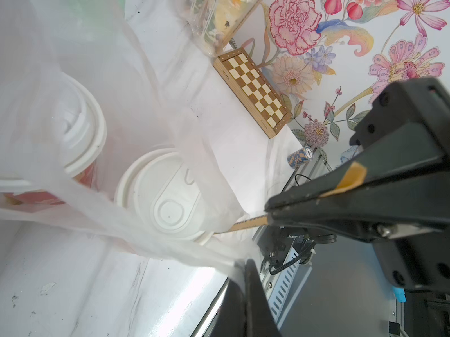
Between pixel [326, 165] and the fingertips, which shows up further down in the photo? the fingertips
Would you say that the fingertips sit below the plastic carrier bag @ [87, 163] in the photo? yep
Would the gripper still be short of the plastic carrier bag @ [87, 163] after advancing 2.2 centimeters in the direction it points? yep
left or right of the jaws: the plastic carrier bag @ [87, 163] left
